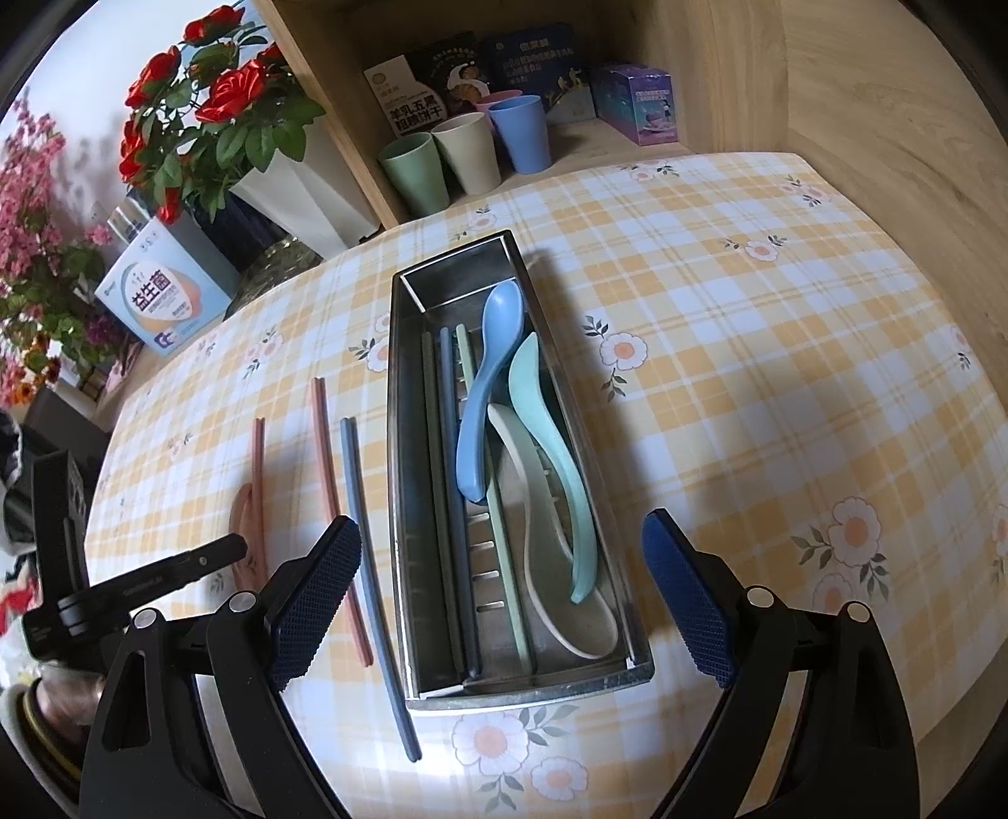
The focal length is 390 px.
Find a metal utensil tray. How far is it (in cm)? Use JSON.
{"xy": [403, 478], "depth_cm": 18.6}
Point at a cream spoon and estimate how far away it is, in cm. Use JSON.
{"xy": [548, 555], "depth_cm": 16.4}
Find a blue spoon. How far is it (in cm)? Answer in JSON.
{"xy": [488, 377], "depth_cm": 22.4}
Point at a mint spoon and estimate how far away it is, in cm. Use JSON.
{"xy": [555, 454], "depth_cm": 18.7}
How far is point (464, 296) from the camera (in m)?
0.30
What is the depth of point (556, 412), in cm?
19.2
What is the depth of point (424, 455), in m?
0.22
